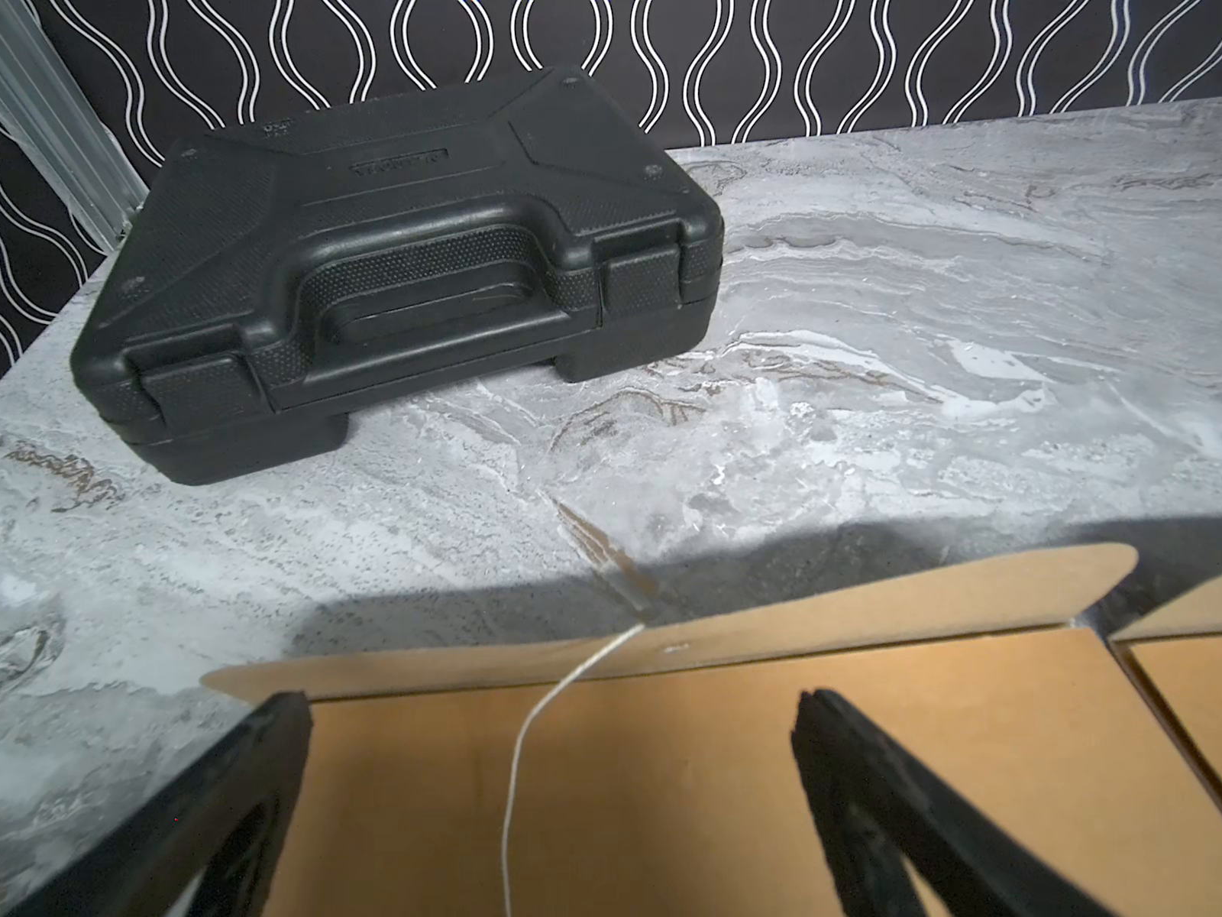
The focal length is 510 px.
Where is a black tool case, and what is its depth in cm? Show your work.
Position in the image: (367, 253)
Edge pixels: (77, 342), (689, 178)
Size in pixels = √((689 − 77)² + (342 − 178)²) = 634 px
Physical size ≈ 21.7 cm
Depth = focal length × physical size / size in pixels = 510 × 21.7 / 634 = 17.5 cm
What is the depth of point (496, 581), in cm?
17.0
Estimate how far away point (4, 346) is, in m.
0.288
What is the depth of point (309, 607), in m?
0.169
